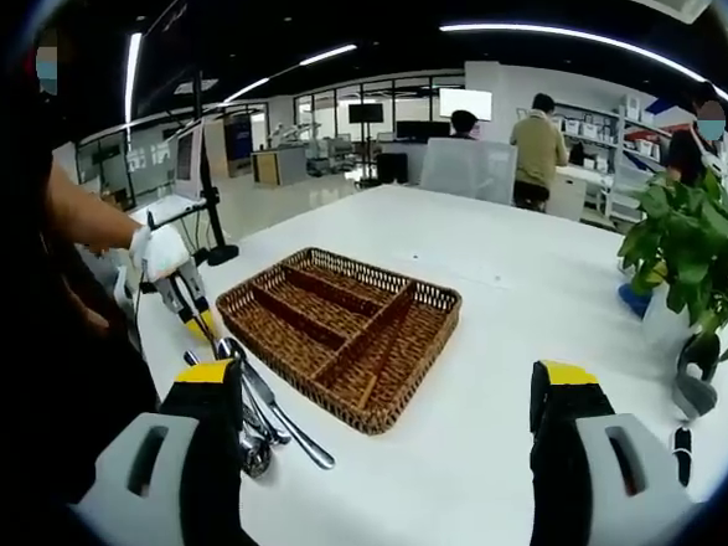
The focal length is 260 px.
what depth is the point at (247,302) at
473 mm
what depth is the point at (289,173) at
4931 mm
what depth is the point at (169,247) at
287 mm
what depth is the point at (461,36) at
2818 mm
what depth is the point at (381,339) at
388 mm
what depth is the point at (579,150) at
3215 mm
